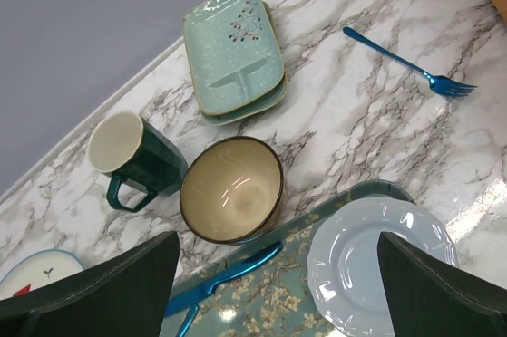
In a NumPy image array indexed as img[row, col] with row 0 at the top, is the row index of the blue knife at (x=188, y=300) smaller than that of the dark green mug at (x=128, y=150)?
no

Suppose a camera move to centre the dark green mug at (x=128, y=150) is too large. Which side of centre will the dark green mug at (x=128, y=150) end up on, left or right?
right

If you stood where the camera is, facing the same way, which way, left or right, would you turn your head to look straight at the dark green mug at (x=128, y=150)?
left

